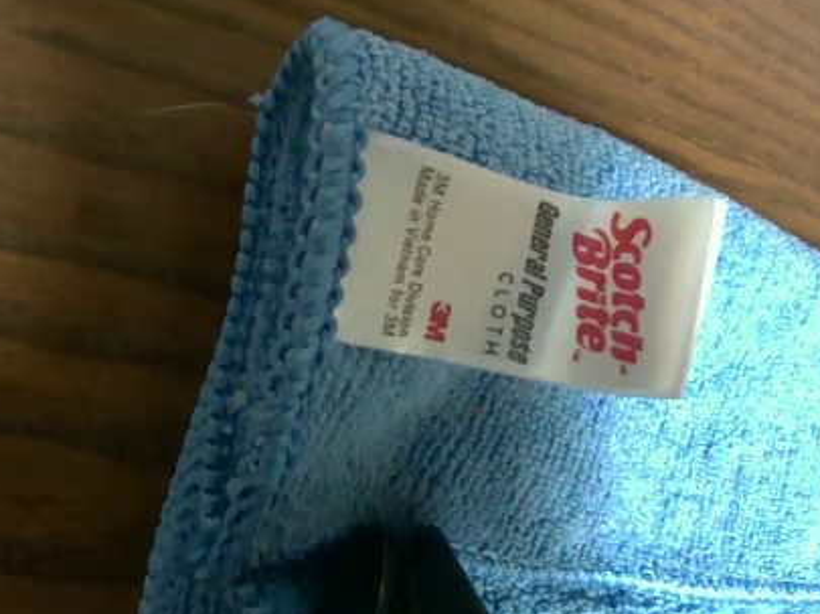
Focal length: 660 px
<question>Check which of the white tag and the cloth is farther from the camera.</question>
<answer>Comparing the cloth and the white tag, the more distant object is the cloth.</answer>
<question>Tell me if the white tag would slide into a 0.011 meters opening without touching the sides.</question>
<answer>No.</answer>
<question>What is the true 3D distance from the cloth at pixel (x=764, y=533) to the white tag at pixel (x=517, y=280), in m?</question>
<answer>Between the cloth at pixel (x=764, y=533) and the white tag at pixel (x=517, y=280), the distance is 0.085 meters.</answer>
